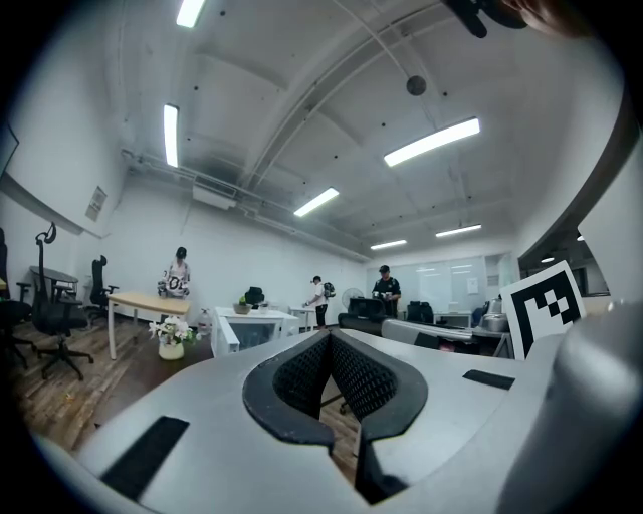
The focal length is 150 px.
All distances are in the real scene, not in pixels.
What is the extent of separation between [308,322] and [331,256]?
2.445 m

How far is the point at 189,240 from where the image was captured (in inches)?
108.91

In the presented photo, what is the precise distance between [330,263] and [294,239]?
5.199 ft

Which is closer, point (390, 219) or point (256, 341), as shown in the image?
point (256, 341)

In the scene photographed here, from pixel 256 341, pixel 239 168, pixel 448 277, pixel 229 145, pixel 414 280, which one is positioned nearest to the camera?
pixel 256 341

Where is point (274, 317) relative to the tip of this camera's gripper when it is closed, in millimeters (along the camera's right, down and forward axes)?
(-304, 307, 724)

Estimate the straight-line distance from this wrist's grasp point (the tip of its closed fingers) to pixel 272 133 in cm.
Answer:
282.1

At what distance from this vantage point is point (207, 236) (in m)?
3.052

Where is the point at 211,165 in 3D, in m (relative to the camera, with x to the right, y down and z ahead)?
(-2.463, -1.991, 2.549)

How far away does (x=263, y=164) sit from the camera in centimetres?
276.9

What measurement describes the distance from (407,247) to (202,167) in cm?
682.3

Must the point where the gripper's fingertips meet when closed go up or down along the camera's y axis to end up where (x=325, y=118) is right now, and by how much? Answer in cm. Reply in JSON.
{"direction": "up", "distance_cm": 213.1}

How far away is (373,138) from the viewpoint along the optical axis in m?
2.161

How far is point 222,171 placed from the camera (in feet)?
9.100

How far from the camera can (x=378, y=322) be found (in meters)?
1.199

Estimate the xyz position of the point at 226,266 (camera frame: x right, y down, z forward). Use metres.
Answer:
(-2.368, 0.238, 3.280)

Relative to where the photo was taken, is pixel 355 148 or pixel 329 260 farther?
pixel 329 260

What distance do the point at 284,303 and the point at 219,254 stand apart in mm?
2160

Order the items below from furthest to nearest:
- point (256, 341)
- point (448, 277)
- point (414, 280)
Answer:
point (414, 280) → point (448, 277) → point (256, 341)

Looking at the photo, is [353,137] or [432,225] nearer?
[353,137]

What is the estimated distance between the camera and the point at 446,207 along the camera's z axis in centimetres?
370.7

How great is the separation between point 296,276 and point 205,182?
10.999ft

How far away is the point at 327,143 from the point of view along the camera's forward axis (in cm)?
235.2

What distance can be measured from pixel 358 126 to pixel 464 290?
5293 mm

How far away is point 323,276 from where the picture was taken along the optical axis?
5.146 metres

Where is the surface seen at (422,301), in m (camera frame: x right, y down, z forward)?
(3.349, 1.555, 4.612)

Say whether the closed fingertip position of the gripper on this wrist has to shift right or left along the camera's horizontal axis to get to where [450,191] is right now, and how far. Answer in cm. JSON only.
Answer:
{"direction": "right", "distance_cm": 326.9}
